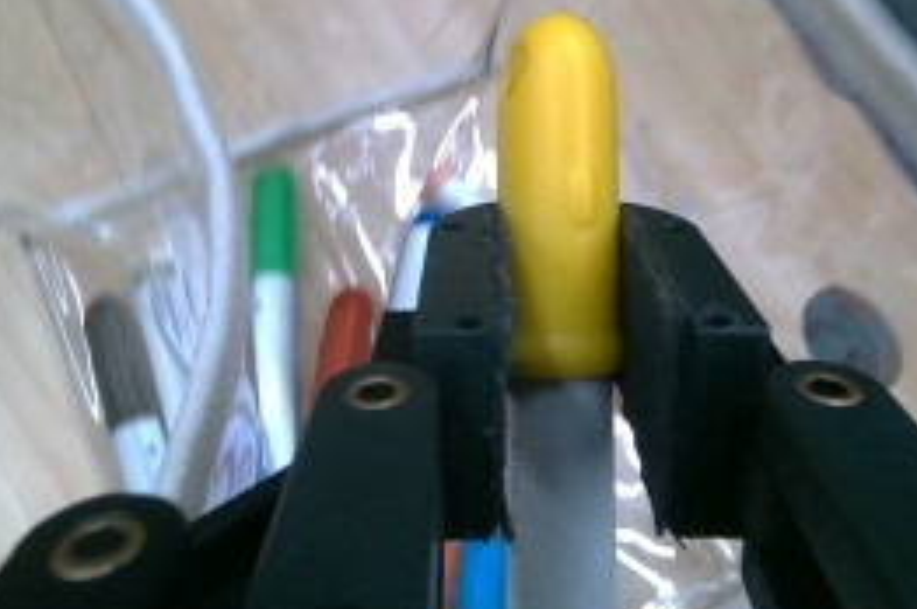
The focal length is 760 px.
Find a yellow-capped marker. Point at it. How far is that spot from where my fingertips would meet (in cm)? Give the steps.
Where the fingertips would meet: at (555, 272), depth ≈ 11.2 cm
Yellow-capped marker: at (554, 103), depth ≈ 10.5 cm
Ahead = object depth − fingertip depth = 10.5 − 11.2 = -0.7 cm
Right of the fingertips ≈ -0.1 cm
Down from the fingertips ≈ -2.4 cm
Total distance = √(ahead² + right² + down²) = √((-0.7)² + (-0.1)² + (-2.4)²) = 2.5 cm
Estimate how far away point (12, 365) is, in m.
0.258
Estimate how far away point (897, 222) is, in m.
0.361
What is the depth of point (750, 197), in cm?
35.0
